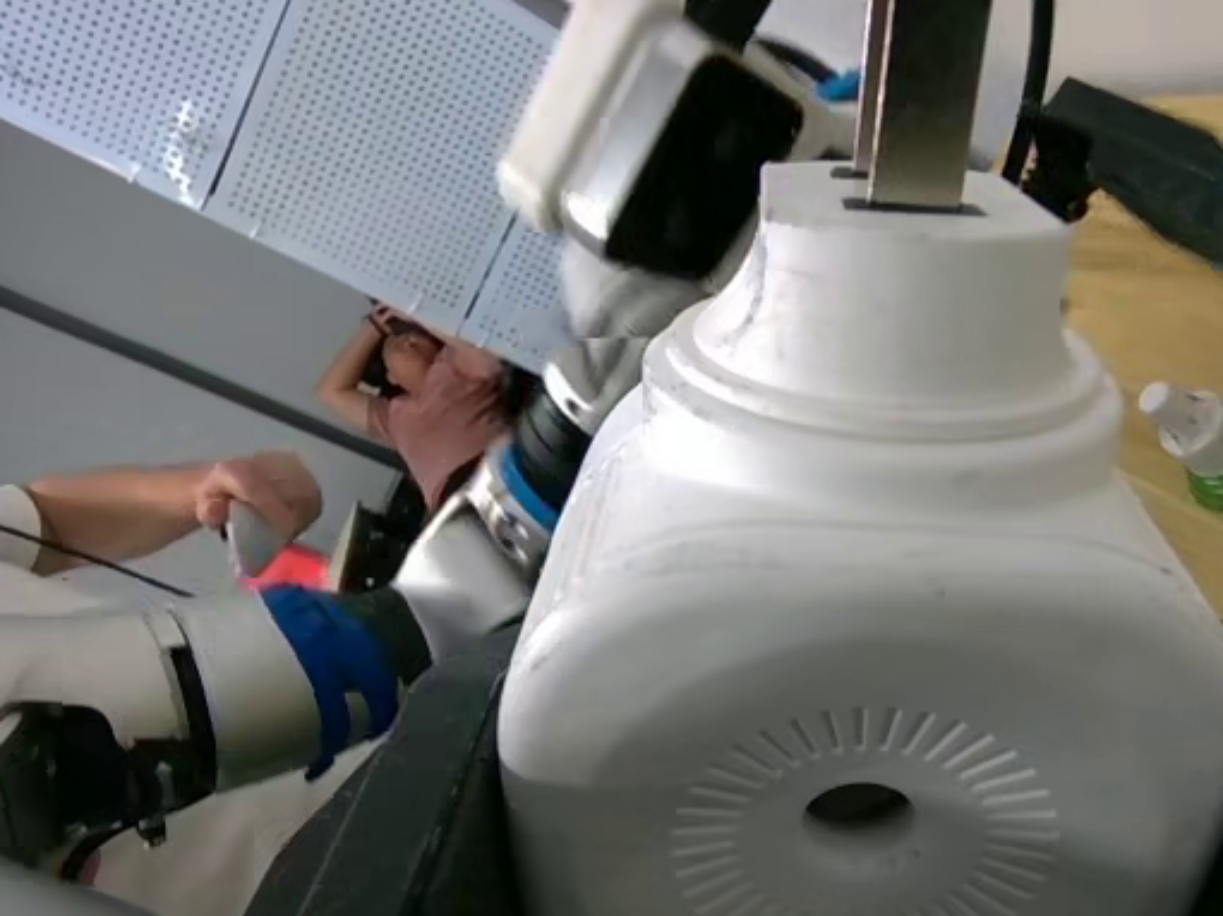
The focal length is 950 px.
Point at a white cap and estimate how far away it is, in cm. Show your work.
Pixel: (1209, 432)
Edge pixels: (1175, 456), (1212, 394)
Apparent size = sqrt((1212 - 1175)^2 + (456 - 394)^2) = 72 px
Real size: about 2.5 cm
Distance = focal length * real size / apparent size = 950 * 2.5 / 72 = 33.0 cm
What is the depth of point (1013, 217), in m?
0.066
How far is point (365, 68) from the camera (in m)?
1.188
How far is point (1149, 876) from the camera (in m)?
0.072
